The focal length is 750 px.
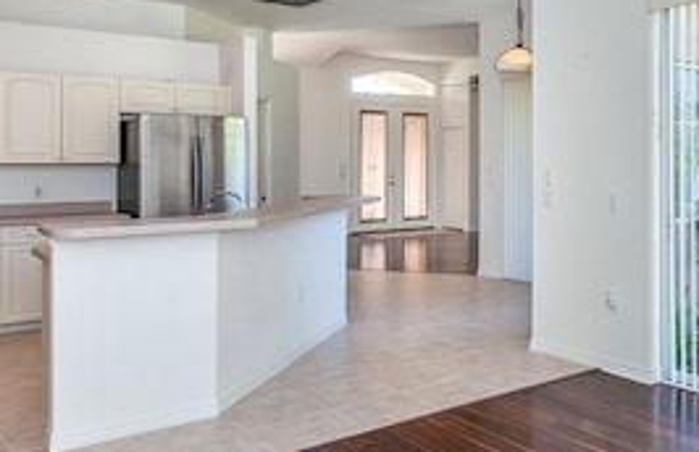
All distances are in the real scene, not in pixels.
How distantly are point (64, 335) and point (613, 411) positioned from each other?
2679mm

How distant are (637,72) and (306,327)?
2.87 metres

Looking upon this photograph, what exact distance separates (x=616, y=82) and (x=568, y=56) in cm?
48

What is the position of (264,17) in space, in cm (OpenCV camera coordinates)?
(-85, -228, 852)

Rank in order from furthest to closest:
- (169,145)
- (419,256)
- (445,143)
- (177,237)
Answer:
(445,143), (419,256), (169,145), (177,237)

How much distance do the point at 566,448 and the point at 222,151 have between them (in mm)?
4711

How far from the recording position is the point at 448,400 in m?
4.22

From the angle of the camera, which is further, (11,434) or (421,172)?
(421,172)

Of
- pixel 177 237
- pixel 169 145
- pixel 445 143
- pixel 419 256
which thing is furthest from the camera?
pixel 445 143

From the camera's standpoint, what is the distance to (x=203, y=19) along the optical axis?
8.19m

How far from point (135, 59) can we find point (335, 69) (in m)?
5.46

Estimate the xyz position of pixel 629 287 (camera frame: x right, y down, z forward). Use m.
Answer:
(1.71, 0.38, 4.37)

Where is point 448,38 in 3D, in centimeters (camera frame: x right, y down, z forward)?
(143, -266, 1048)

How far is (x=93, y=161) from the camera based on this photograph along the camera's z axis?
23.0 feet

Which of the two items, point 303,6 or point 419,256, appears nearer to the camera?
point 303,6

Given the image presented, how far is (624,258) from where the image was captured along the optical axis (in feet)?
14.4

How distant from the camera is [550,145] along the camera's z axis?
4967mm

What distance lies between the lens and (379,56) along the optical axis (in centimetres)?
1278

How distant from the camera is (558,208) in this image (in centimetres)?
493

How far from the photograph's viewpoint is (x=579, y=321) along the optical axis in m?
4.78

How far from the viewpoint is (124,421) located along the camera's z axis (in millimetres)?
3999

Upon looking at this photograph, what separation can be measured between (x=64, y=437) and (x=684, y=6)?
12.5 ft

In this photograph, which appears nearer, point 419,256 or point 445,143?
point 419,256
